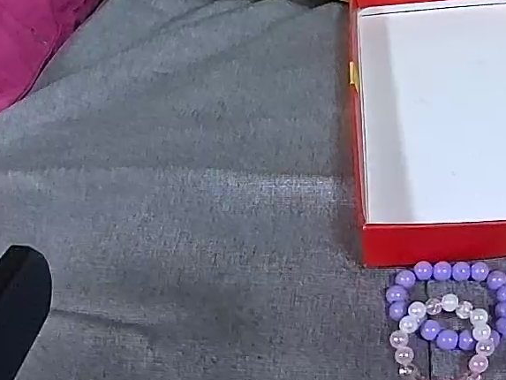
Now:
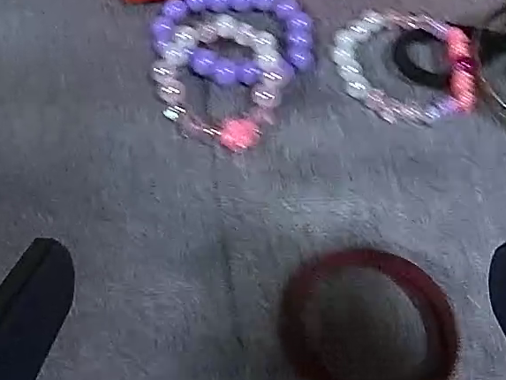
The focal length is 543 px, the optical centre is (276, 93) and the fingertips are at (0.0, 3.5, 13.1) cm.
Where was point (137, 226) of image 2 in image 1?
out of view
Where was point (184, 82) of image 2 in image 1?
[413, 347]
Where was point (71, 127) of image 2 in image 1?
[317, 376]
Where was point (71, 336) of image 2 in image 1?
out of view
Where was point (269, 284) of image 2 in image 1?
out of view
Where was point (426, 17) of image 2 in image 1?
out of view
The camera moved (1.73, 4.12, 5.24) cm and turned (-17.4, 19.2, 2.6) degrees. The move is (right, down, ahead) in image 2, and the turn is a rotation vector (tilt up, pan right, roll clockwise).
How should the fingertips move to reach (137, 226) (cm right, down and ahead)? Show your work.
Match in image 1: out of view, so can't triangulate
Depth ≈ 15.7 cm
Right of the camera ≈ -4.2 cm
Down from the camera ≈ 4.0 cm
From the fingertips = (right, down, depth) − fingertips = (-4.2, 4.0, 15.7) − (0.0, 3.5, 13.1) = (-4.2, 0.5, 2.6) cm
Is that point where the fingertips would close? no
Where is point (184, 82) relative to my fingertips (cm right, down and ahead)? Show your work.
Match in image 1: (413, 347)
Lens distortion: too large to triangulate
Depth ≈ 19.1 cm
Right of the camera = (x − centre x) × depth ÷ focal length = (184 − 276) × 19.1 ÷ 543 = -3.2 cm
Down from the camera = (y − centre y) × depth ÷ focal length = (82 − 93) × 19.1 ÷ 543 = -0.4 cm
From the fingertips = (right, down, depth) − fingertips = (-3.2, -0.4, 19.1) − (0.0, 3.5, 13.1) = (-3.2, -3.9, 6.0) cm
Is that point where the fingertips would close? no
